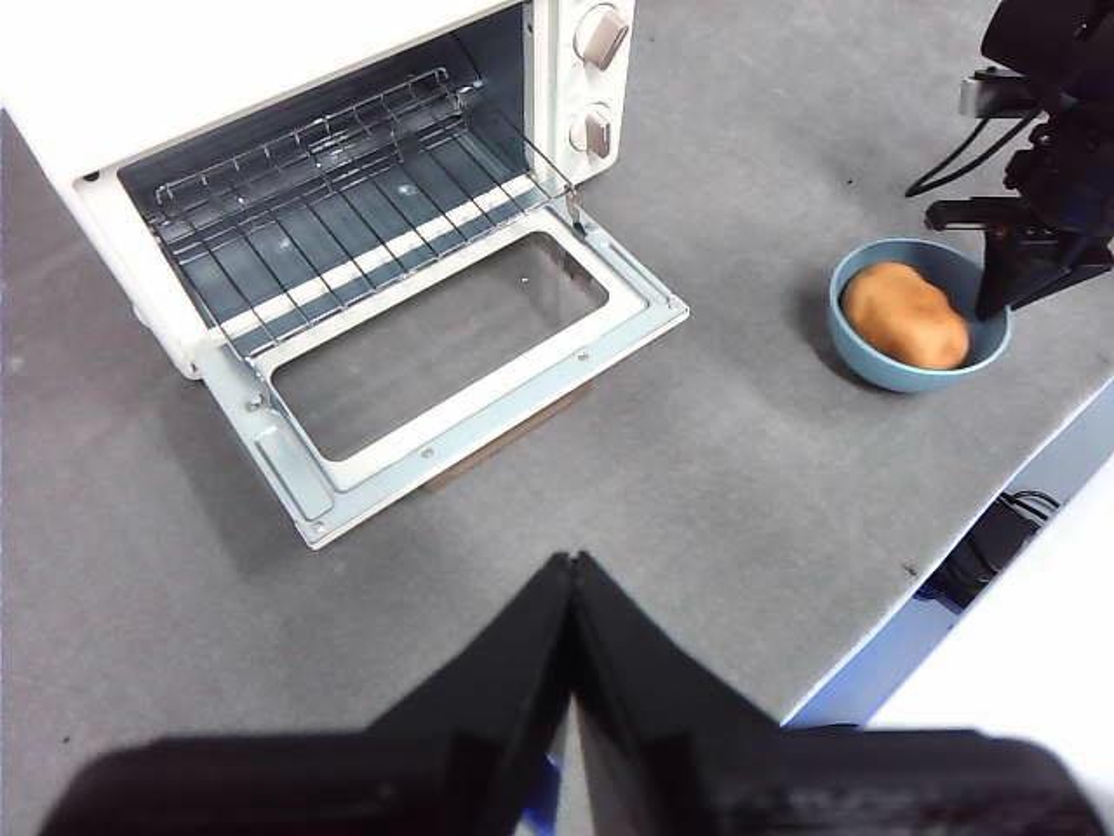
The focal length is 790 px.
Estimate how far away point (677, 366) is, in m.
0.58
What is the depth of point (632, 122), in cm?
70.4
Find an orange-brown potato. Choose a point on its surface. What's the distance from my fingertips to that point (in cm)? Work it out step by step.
Where the fingertips would meet: pixel (576, 609), depth ≈ 12.3 cm
Orange-brown potato: pixel (899, 312), depth ≈ 54.5 cm
Ahead = object depth − fingertip depth = 54.5 − 12.3 = 42.2 cm
Right of the fingertips ≈ 22.5 cm
Down from the fingertips ≈ -10.3 cm
Distance = √(ahead² + right² + down²) = √(42.2² + 22.5² + (-10.3)²) = 48.9 cm
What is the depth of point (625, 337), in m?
0.53
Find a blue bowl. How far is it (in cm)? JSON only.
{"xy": [937, 262], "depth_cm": 57.8}
